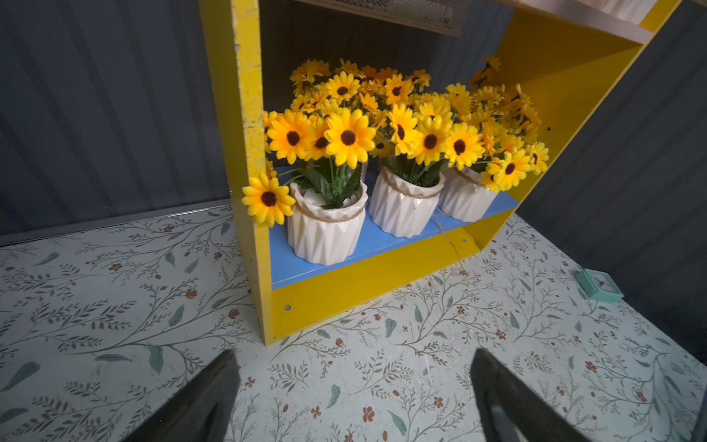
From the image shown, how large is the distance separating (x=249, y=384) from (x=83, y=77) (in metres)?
0.45

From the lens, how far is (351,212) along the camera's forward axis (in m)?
0.25

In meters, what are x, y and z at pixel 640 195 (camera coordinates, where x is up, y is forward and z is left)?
(0.054, 0.563, -0.654)

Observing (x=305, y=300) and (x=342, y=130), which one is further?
(x=305, y=300)

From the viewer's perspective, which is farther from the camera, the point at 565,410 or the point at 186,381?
the point at 565,410

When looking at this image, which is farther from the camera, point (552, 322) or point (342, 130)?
point (552, 322)

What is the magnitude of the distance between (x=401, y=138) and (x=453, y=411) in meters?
0.36

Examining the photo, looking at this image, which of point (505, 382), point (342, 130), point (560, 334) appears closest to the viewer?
point (505, 382)

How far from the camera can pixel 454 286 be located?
498 mm

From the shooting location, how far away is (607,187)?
1.996ft

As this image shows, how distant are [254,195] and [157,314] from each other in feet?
1.00

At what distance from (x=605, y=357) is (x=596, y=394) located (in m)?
0.09

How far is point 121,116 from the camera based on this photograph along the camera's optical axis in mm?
383

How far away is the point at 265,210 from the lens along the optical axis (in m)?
0.18

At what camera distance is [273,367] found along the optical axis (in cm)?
33.6

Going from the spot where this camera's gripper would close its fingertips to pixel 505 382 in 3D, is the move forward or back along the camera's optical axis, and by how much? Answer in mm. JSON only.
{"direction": "back", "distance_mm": 21}

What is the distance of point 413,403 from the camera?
0.34 metres

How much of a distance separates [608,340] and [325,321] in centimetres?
55.5

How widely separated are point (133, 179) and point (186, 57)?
0.748 feet

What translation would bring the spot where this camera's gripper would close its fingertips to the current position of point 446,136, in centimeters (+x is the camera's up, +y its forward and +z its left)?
(11.4, 10.4, -7.5)

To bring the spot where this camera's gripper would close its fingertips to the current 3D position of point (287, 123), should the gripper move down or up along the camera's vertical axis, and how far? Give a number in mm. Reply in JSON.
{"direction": "up", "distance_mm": 123}

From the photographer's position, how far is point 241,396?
30.7 cm

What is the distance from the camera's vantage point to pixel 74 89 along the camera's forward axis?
0.34m

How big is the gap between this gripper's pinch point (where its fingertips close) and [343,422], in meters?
0.29

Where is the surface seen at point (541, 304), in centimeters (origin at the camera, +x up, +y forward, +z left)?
(-16.2, 51.2, -38.9)

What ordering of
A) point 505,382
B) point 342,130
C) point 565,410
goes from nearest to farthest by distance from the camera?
point 505,382 → point 342,130 → point 565,410

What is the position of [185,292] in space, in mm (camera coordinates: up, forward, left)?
(-103, 380, 258)
